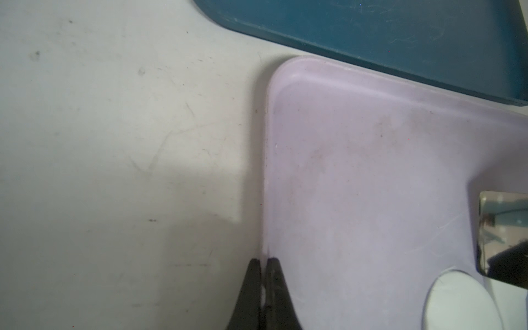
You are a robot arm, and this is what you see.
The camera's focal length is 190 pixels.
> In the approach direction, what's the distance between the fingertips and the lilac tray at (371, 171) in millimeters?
45
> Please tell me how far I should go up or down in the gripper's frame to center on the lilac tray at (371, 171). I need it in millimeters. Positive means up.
26
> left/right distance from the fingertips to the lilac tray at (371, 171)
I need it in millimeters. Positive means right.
74
